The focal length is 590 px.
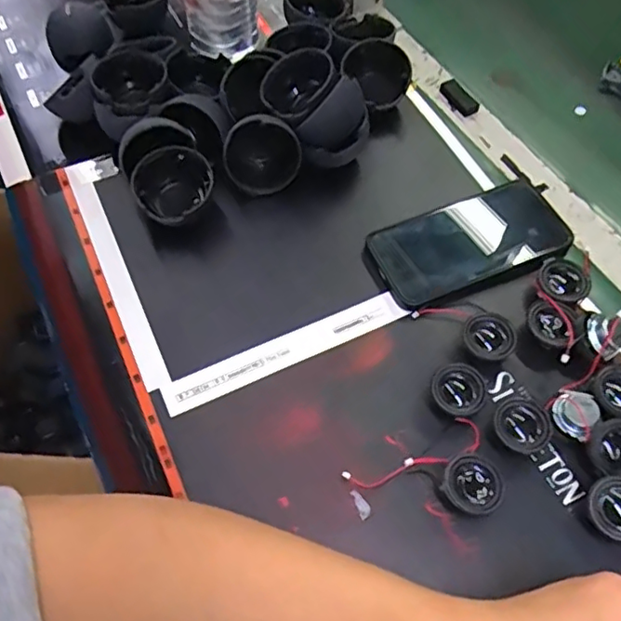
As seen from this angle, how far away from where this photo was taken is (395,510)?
36.1cm

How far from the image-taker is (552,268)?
43.2 centimetres

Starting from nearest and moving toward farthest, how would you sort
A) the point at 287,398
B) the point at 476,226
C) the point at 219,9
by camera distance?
1. the point at 287,398
2. the point at 476,226
3. the point at 219,9

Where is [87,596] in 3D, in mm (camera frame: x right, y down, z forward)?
(-105, 135, 275)

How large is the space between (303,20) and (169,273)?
27.7 cm

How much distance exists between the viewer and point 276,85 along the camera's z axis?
0.482 metres

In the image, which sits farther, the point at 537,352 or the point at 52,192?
the point at 52,192

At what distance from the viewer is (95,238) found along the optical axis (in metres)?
0.465

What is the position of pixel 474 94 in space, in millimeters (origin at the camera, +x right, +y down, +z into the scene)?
(153, -201, 550)

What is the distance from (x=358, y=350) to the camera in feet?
1.374

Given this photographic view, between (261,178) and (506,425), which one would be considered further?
(261,178)

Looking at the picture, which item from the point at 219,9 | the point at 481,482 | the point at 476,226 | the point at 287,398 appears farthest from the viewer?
the point at 219,9

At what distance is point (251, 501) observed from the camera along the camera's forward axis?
366mm

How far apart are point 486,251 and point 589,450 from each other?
15.9 cm

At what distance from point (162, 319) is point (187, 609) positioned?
24.0 centimetres

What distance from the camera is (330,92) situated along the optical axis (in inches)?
17.37

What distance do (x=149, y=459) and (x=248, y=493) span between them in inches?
2.70

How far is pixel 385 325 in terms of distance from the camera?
0.428 m

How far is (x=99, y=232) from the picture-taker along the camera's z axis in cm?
46.7

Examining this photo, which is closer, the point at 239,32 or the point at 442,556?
the point at 442,556

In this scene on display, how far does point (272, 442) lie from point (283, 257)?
0.589ft

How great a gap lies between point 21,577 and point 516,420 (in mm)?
290

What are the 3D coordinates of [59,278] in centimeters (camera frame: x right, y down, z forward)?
(-19.3, -2.5, 45.3)
